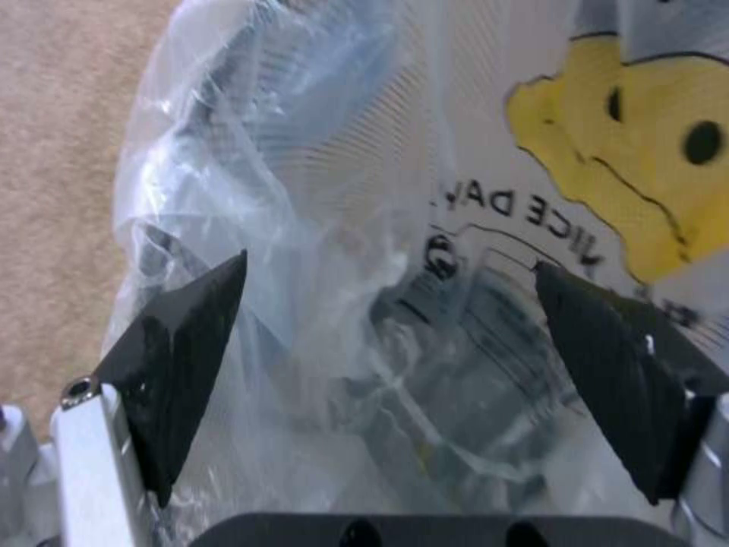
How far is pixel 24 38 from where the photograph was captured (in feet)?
1.341

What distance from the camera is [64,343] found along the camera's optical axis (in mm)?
325

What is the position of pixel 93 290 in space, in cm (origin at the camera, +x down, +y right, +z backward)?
(1.0, -25.8, -34.1)

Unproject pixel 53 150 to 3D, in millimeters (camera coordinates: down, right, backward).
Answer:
(-98, -327, -377)

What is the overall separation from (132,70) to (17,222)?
0.166 m

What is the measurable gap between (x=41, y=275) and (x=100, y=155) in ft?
0.349

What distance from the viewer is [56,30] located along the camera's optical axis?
418 millimetres

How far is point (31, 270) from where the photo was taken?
341mm

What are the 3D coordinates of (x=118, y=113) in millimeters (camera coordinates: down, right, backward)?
(-133, -273, -397)

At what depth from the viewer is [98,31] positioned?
1.385 ft

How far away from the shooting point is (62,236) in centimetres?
35.3

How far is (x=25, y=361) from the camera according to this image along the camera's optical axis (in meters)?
0.318

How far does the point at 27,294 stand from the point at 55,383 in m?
0.073

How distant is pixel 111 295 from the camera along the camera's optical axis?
34.2 centimetres

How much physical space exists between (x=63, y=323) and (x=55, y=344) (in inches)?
0.60

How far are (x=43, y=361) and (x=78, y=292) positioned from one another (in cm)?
5.2

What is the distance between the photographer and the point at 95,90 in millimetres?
401

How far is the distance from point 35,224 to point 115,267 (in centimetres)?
8.7
